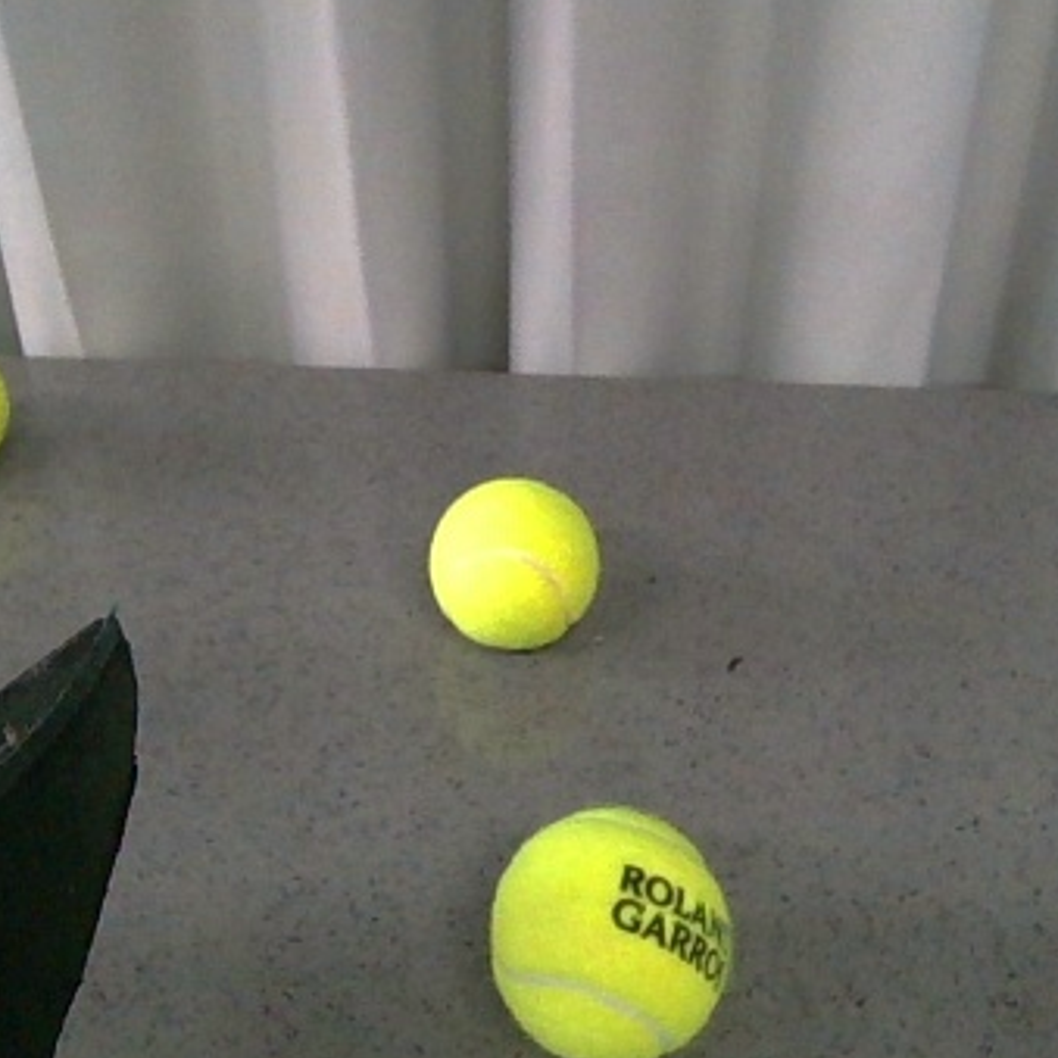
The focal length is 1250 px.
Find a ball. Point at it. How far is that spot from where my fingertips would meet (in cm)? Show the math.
Where the fingertips would meet: at (629, 662), depth: about 10.0 cm
Ball: at (610, 922), depth: about 32.7 cm
Forward = object depth - fingertip depth = 32.7 - 10.0 = 22.7 cm
Right of the fingertips: about 1.3 cm
Down from the fingertips: about 12.0 cm
Straight-line distance = sqrt(forward^2 + right^2 + down^2) = sqrt(22.7^2 + 1.3^2 + 12.0^2) = 25.7 cm
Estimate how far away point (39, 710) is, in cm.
8.5
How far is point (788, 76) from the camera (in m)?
0.625
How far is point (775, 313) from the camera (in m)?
0.694
